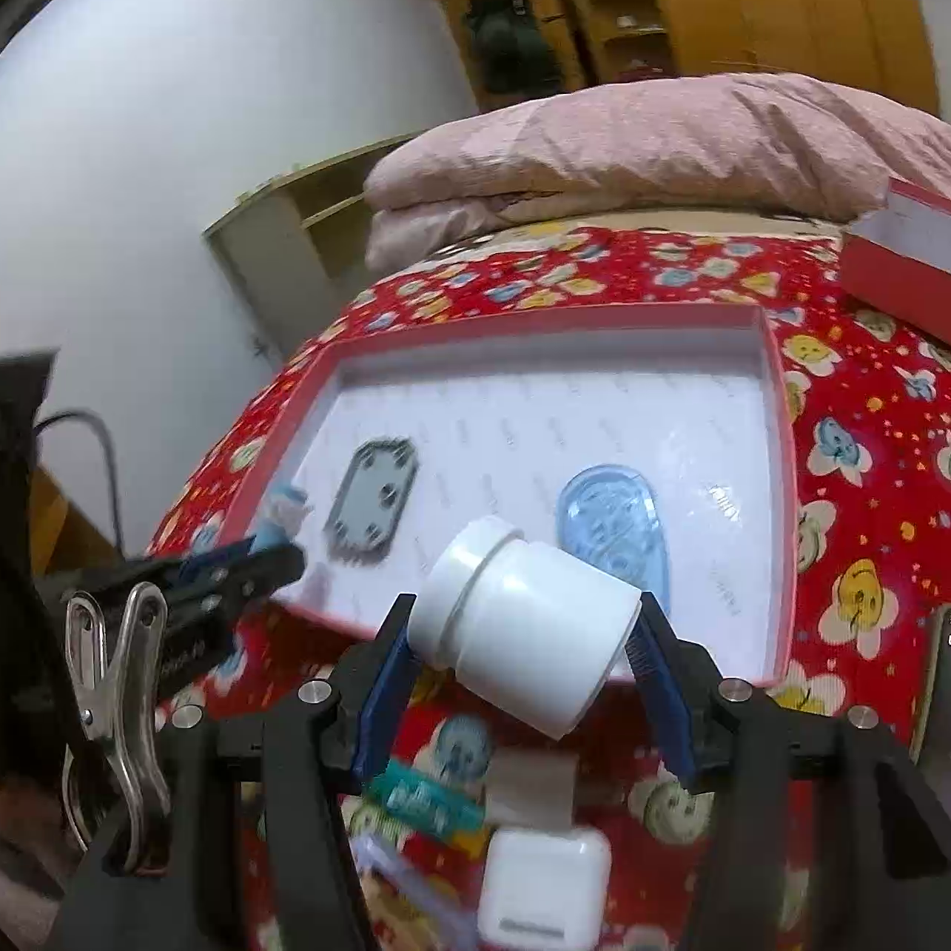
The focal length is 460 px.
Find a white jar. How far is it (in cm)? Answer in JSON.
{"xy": [529, 624], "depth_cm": 9.2}
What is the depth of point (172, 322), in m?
1.008
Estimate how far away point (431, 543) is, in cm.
21.1
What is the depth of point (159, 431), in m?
1.027
